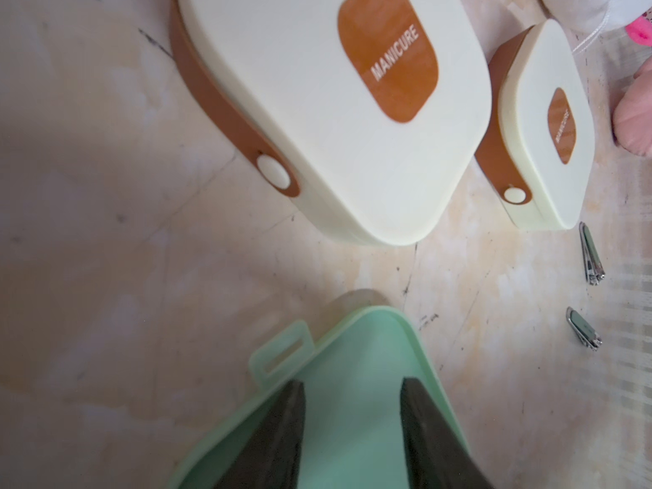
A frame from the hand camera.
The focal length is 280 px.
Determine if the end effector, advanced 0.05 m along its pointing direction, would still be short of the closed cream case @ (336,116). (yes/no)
no
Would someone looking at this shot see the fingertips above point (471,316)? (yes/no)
no
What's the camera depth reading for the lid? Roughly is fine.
0.11 m
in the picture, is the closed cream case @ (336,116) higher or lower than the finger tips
higher
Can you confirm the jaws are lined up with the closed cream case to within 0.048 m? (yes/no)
no
